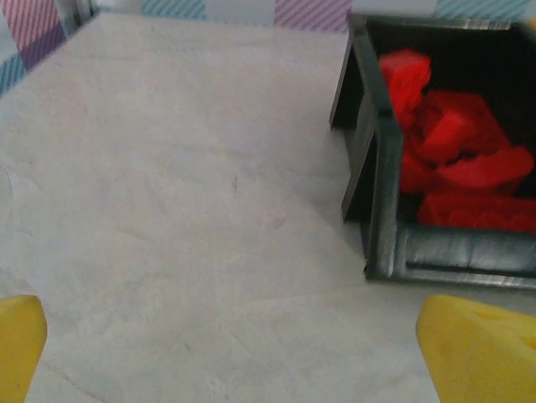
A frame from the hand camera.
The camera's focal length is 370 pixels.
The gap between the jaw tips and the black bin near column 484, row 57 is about 10.7 in.
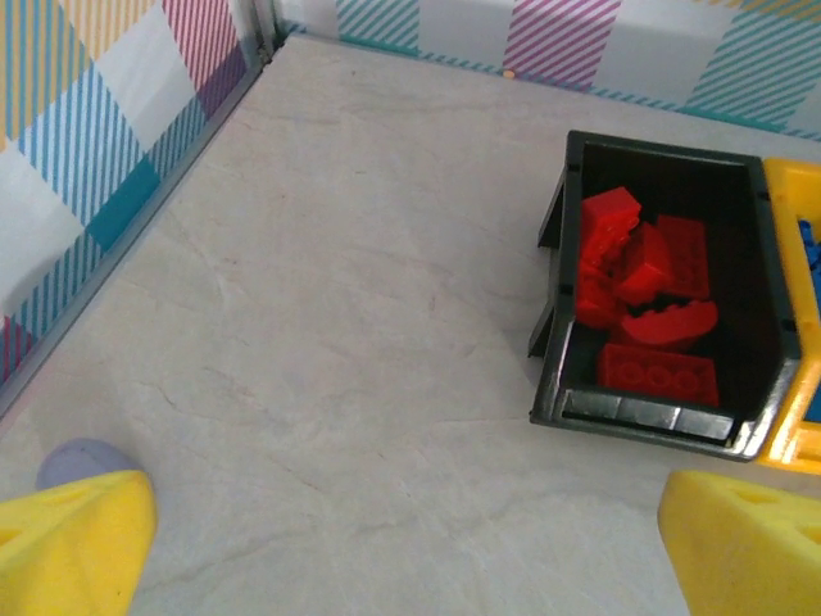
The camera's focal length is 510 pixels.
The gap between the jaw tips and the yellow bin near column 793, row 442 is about 10.4 in.
